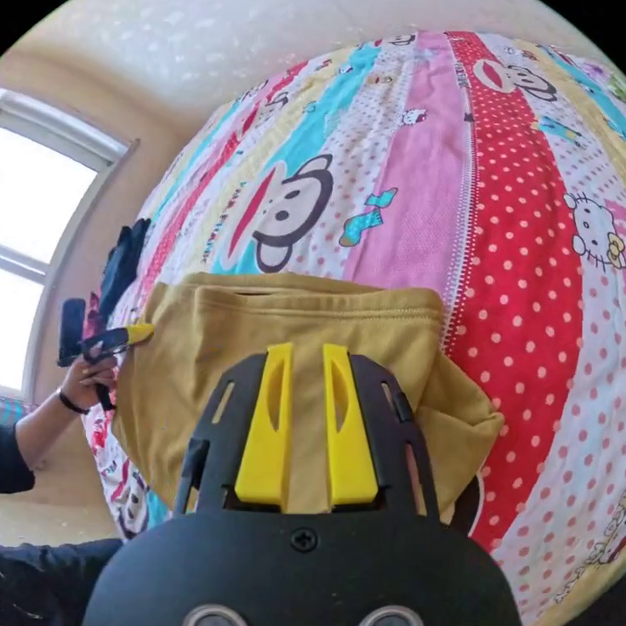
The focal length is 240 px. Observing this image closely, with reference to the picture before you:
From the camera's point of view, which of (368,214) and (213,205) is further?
(213,205)

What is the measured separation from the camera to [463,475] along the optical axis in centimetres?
10.4

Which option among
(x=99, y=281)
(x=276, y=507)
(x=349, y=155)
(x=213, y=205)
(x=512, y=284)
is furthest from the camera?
(x=99, y=281)

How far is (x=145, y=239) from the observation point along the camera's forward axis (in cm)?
73.8

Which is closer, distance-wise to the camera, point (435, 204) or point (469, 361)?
point (469, 361)

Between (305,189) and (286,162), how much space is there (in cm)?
11.4

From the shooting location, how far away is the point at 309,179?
32.8 cm

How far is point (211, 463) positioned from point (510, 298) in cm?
21.6

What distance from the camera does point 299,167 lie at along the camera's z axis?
352 mm

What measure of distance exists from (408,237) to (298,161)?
25.7cm

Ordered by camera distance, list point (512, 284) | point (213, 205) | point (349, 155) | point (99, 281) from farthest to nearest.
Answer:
point (99, 281), point (213, 205), point (349, 155), point (512, 284)

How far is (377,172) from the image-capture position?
0.274 metres

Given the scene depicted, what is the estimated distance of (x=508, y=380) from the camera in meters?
0.132

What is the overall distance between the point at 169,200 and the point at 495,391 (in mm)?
1006

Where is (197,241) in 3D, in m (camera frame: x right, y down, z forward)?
(-0.223, -0.148, 0.432)

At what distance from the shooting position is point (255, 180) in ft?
1.327

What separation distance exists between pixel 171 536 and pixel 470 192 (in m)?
0.308

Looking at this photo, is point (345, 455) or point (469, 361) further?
point (469, 361)

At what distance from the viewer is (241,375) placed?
0.304ft

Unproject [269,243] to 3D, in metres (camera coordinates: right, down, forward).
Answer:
(-0.057, -0.093, 0.311)

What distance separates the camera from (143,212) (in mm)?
919

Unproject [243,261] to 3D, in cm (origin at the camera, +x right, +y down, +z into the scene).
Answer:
(-9.5, -7.3, 32.3)
